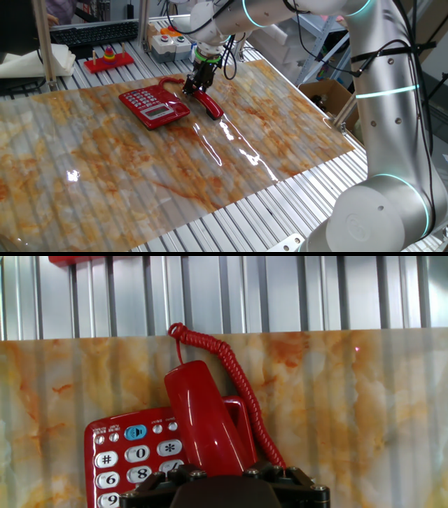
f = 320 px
Prompt: How far do you reckon pixel column 289, row 291 is from the cradle @ column 236, row 411 (mm)?
Response: It comes to 137 millimeters.

Prompt: what depth is the cradle @ column 236, row 411 at
Give it in mm.
Response: Depth: 304 millimeters.

Prompt: Work out how far pixel column 404, row 437 is from the keypad @ column 133, row 459. Give it in mm.
Response: Straight line: 269 millimeters.

Prompt: From the camera, how far is the keypad @ column 133, row 459 (mm)?
Response: About 297 millimeters.

